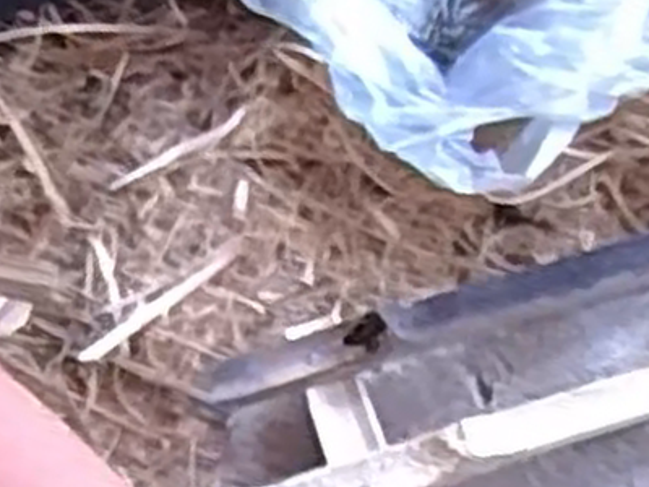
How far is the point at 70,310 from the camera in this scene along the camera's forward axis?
646mm

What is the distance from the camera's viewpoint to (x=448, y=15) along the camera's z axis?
2.500 ft

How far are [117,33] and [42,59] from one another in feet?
0.15

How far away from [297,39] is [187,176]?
95mm

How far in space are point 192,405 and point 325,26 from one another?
0.22m

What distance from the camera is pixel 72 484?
36.3cm

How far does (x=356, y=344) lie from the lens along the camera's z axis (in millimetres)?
534

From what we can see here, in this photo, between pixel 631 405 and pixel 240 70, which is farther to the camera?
pixel 240 70

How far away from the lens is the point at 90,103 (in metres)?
0.72

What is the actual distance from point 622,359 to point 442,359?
7.4 centimetres

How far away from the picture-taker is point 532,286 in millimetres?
541

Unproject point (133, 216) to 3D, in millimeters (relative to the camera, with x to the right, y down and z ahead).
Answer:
(-100, -14, 679)

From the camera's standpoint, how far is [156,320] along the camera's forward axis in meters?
0.64

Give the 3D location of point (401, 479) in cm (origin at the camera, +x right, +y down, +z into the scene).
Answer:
(3.0, 9.0, 50.4)

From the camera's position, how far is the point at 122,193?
683 millimetres

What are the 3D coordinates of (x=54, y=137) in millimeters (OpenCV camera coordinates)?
(-147, -58, 703)

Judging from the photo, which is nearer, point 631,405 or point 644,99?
point 631,405

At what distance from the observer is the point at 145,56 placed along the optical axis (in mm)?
727

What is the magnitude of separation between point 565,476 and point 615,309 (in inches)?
3.05
